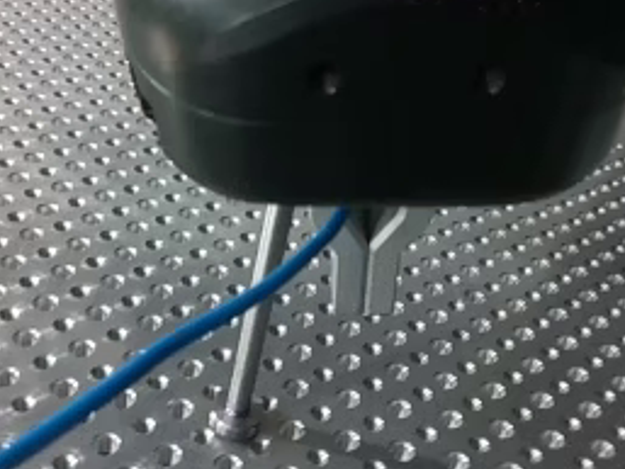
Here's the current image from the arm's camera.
Tell me how far into the scene pixel (x=139, y=436) sits, measured from the camera. 0.243 m
I want the depth gap: how far behind pixel (x=154, y=441) is pixel (x=614, y=399)? 0.066 m
Is the camera more than 0.3 m away from pixel (x=241, y=341)? No
How distant is pixel (x=562, y=300) from pixel (x=580, y=392)? 0.063 m
Along the viewing direction, how far away is pixel (x=562, y=300)? 0.359 m
I need to know which is nearer the camera, pixel (x=580, y=392) or pixel (x=565, y=241). Pixel (x=580, y=392)
If you stretched a string from pixel (x=154, y=441) straight to pixel (x=241, y=341), how long would it be? 0.047 m
